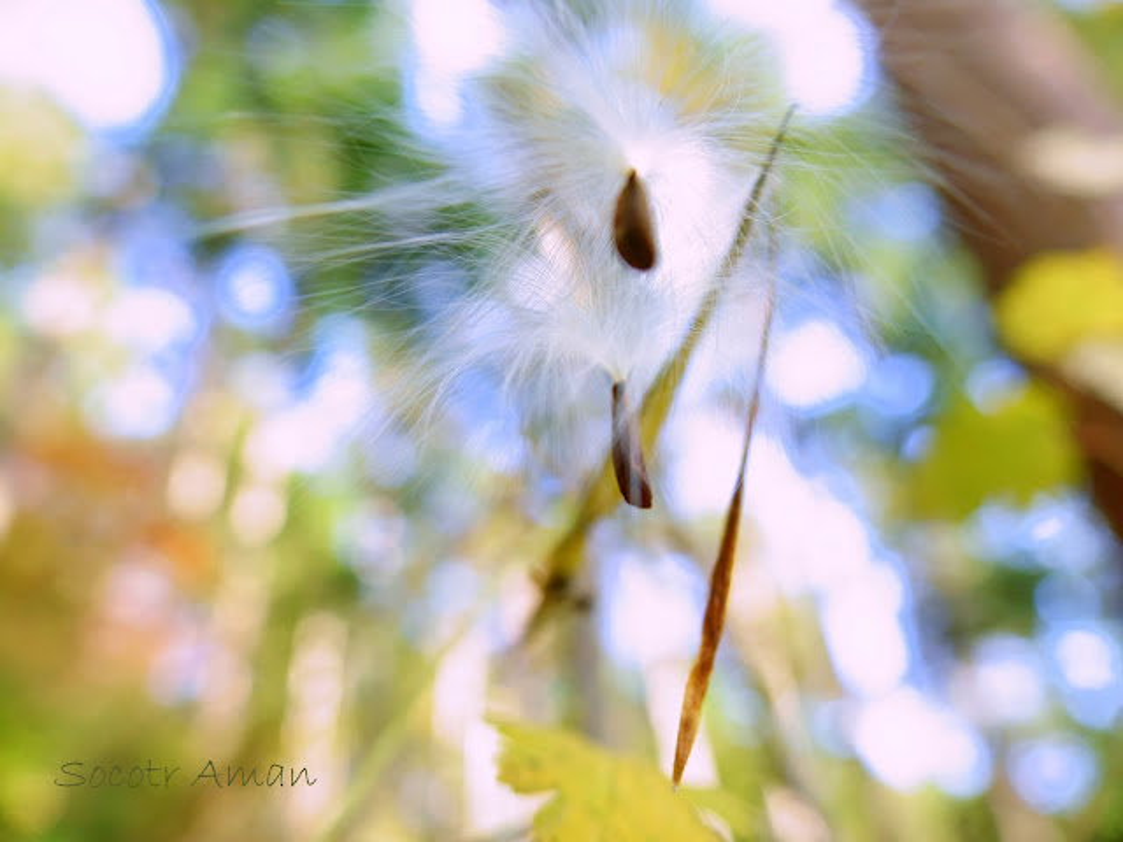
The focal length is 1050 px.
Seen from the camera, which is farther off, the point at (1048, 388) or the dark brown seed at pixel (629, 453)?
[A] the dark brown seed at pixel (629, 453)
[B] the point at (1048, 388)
[B]
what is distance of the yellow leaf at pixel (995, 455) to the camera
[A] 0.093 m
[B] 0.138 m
[B]
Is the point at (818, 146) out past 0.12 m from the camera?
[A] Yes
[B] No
[B]
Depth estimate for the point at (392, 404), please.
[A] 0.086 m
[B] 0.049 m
[A]
